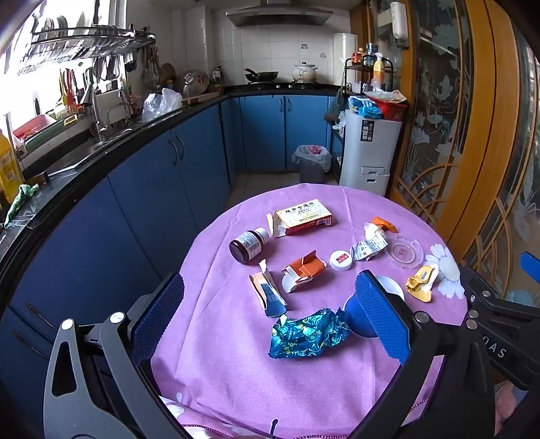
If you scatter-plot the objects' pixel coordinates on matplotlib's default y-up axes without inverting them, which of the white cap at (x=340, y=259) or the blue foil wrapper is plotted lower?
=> The white cap.
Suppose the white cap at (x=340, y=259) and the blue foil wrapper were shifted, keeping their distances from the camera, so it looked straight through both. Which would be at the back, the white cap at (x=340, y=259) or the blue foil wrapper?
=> The white cap.
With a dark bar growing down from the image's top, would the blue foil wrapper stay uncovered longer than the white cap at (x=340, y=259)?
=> Yes.
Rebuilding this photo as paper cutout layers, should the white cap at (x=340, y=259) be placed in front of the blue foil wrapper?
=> No.
